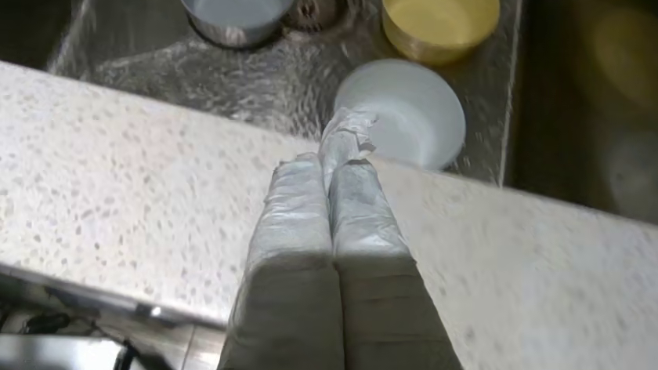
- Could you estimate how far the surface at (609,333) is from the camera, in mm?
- That's 228 millimeters.
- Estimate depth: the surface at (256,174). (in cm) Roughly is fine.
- 24 centimeters, roughly.
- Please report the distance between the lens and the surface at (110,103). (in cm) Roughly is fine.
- 24 centimeters or so.
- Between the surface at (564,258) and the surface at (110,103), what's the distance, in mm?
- Looks like 227 millimeters.
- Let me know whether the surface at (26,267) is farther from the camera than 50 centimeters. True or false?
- false
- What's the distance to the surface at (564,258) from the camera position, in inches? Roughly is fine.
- Roughly 9 inches from the viewpoint.
